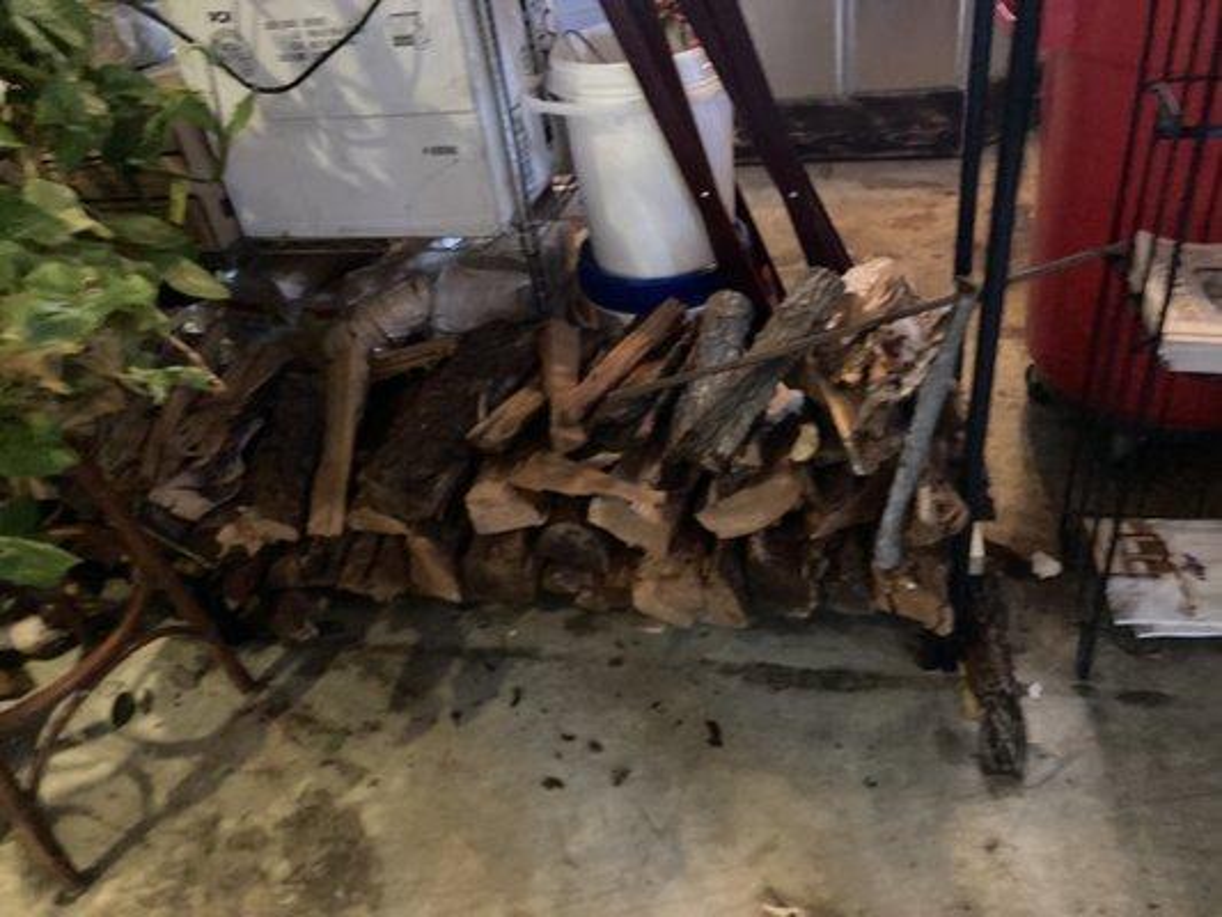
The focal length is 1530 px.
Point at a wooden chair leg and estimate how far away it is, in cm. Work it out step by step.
Position in the image: (161, 571)
Edge pixels: (79, 466), (251, 691)
Size in pixels = sqrt((251 - 79)**2 + (691 - 466)**2) = 283 px
Physical size ~ 38.1 cm
Depth = focal length * physical size / size in pixels = 1530 * 38.1 / 283 = 206.0 cm
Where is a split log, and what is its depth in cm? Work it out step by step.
Position in the image: (354, 388)
Edge pixels: (310, 533), (393, 285)
Size in pixels = sqrt((393 - 310)**2 + (533 - 285)**2) = 262 px
Physical size ~ 38.0 cm
Depth = focal length * physical size / size in pixels = 1530 * 38.0 / 262 = 221.9 cm
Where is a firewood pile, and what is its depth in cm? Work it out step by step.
Position in the image: (553, 459)
Edge pixels: (106, 466), (952, 452)
Size in pixels = sqrt((952 - 106)**2 + (466 - 452)**2) = 846 px
Physical size ~ 117.5 cm
Depth = focal length * physical size / size in pixels = 1530 * 117.5 / 846 = 212.5 cm
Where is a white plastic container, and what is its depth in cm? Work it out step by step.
Position in the image: (638, 157)
Edge pixels: (594, 28), (677, 273)
Size in pixels = sqrt((677 - 594)**2 + (273 - 28)**2) = 259 px
Physical size ~ 38.0 cm
Depth = focal length * physical size / size in pixels = 1530 * 38.0 / 259 = 224.5 cm
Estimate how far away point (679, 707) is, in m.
2.13
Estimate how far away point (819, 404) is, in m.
2.00
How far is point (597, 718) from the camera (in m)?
2.14
